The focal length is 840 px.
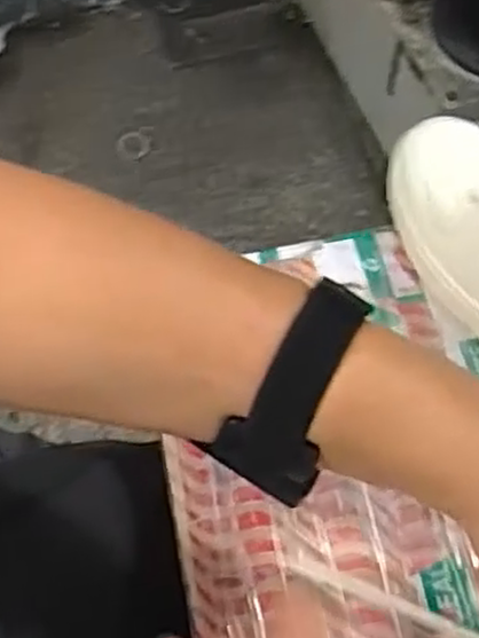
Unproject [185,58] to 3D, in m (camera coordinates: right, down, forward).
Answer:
(-0.101, -0.480, 1.537)

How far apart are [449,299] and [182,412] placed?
0.26 metres

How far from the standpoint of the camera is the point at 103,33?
61.84 inches

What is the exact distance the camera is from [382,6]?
4.159ft

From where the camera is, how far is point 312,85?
1491 mm

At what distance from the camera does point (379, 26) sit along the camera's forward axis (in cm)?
128.4

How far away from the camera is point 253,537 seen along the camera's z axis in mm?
478

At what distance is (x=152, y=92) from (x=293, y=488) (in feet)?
4.18

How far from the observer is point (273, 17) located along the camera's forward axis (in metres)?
1.54

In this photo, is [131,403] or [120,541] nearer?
[131,403]

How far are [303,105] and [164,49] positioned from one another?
0.940 ft

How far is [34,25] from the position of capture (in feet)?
5.16

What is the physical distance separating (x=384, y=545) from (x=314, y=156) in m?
1.07

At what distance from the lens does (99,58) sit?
1549 mm

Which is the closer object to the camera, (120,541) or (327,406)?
(327,406)

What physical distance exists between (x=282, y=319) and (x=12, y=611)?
0.888 ft

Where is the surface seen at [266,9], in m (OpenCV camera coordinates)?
(0.050, -0.579, 1.561)

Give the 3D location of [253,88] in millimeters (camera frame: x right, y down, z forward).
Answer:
(25, -417, 1509)

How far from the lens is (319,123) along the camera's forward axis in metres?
1.48

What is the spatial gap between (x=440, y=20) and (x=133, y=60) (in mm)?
579

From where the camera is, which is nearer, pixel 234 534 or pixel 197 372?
pixel 197 372
